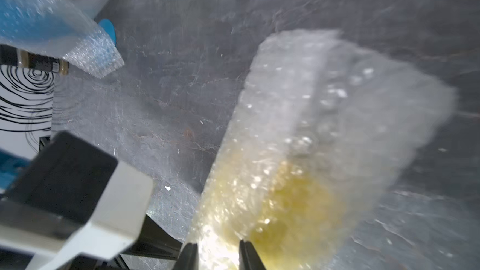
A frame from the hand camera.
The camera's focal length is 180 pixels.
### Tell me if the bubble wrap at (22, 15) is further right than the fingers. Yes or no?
No

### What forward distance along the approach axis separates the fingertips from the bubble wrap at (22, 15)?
19.4 cm

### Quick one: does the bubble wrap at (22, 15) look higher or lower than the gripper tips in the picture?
Higher

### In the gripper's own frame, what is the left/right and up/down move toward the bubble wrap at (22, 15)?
23.5 cm left; 12.1 cm up

